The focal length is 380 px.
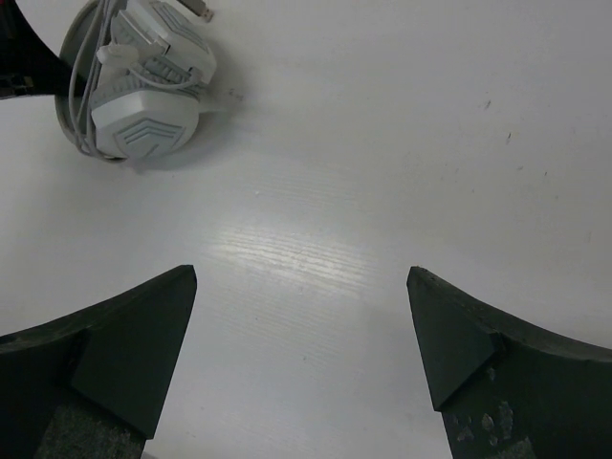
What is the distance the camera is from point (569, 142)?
311 millimetres

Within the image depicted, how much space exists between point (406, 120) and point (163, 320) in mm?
301

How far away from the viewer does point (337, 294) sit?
0.344 metres

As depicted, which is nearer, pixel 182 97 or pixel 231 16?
pixel 182 97

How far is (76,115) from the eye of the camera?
0.392 metres

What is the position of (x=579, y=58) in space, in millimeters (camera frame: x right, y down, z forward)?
(229, -145, 321)

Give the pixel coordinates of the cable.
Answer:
(72, 94)

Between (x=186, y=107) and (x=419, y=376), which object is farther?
(x=186, y=107)

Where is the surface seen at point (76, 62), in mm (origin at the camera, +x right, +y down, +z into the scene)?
(-257, -177, 399)

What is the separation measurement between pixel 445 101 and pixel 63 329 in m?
0.348

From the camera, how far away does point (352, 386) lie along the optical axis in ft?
1.066

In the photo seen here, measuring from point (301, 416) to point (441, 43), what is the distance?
0.372 metres

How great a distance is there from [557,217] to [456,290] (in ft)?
0.806

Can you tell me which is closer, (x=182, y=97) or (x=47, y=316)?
(x=182, y=97)

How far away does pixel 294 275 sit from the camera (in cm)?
35.9

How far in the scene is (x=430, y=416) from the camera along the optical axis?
303 millimetres

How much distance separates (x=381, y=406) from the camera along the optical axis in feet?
1.034

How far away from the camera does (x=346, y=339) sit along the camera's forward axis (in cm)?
33.4
